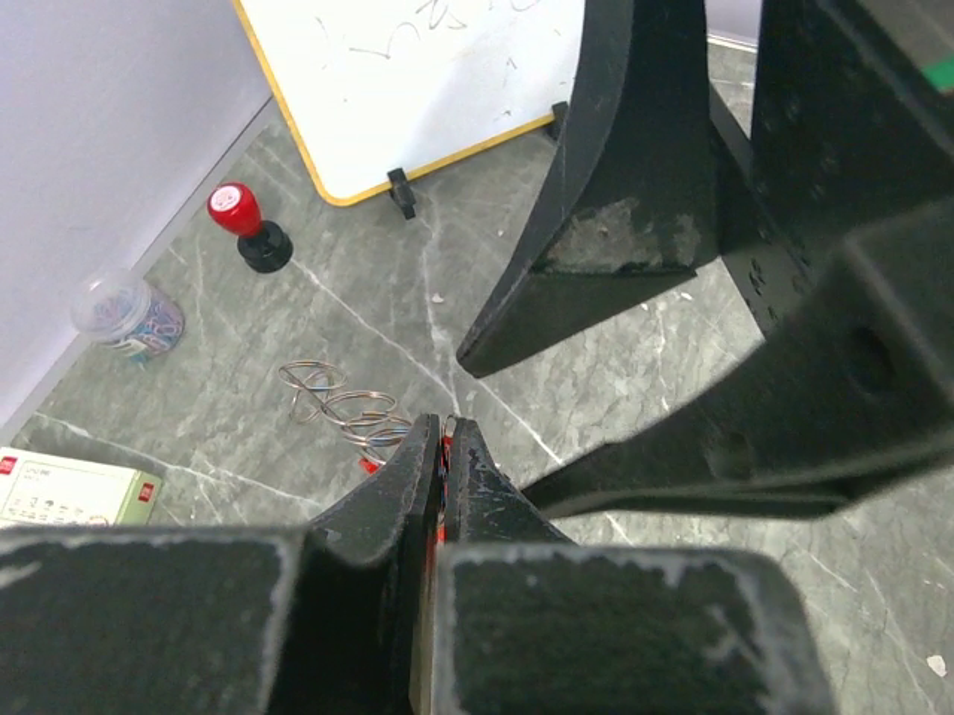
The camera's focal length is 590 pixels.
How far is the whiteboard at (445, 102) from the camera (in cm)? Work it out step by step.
Real span ≈ 22.6 cm
Edges: (279, 102), (558, 102)
Span in the image = 558 − 279 = 279 px
Depth = focal length × real span / span in the image = 590 × 22.6 / 279 = 47.8 cm
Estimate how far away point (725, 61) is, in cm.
52.0
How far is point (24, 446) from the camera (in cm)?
45.7
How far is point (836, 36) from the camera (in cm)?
6.9
